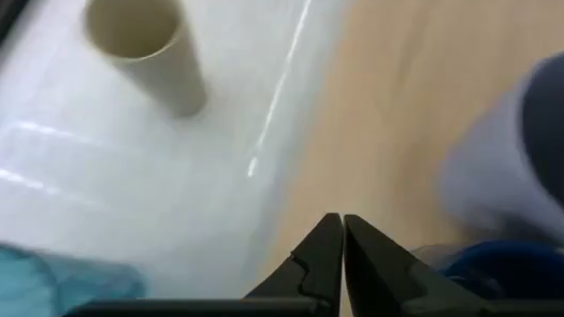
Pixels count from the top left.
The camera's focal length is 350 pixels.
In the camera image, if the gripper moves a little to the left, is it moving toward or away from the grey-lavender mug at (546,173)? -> away from
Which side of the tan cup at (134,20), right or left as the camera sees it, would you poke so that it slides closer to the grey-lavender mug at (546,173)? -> left
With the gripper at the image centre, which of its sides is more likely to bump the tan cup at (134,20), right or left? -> left
